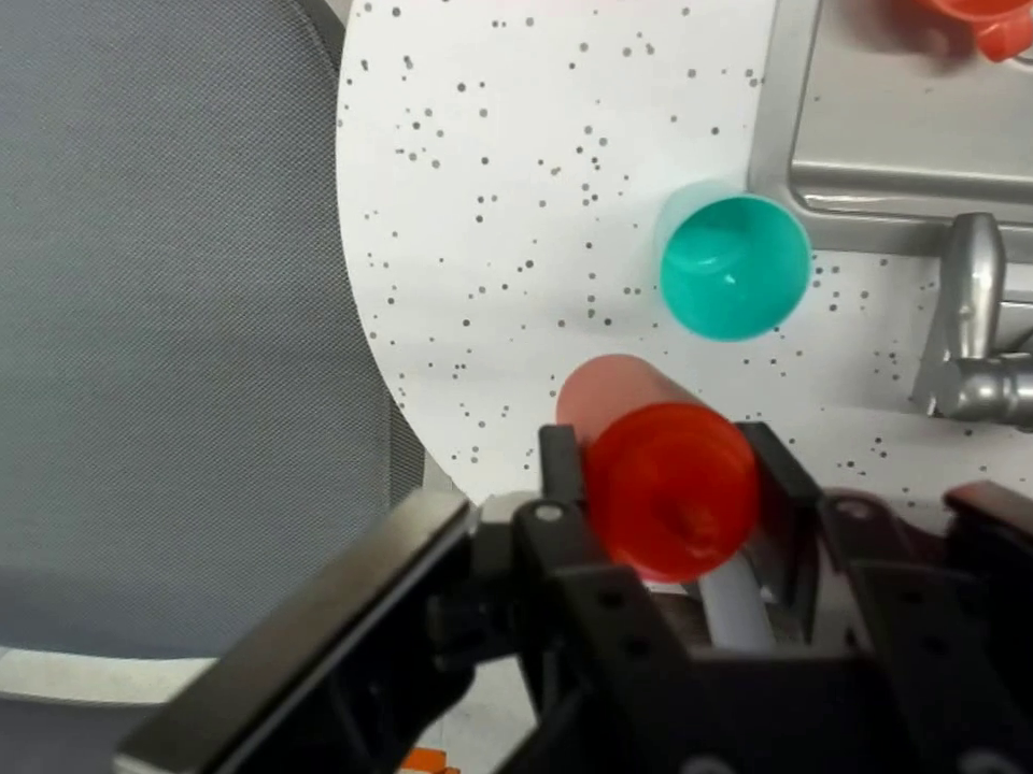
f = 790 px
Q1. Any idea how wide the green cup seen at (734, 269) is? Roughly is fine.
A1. Probably around 5 cm.

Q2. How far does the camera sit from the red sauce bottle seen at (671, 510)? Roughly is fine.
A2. The red sauce bottle seen at (671, 510) sits about 15 cm away.

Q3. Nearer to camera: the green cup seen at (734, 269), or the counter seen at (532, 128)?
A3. the green cup

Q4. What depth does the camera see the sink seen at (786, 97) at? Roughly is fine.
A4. 29 cm.

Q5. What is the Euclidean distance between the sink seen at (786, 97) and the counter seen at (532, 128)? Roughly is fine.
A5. Just about 9 cm.

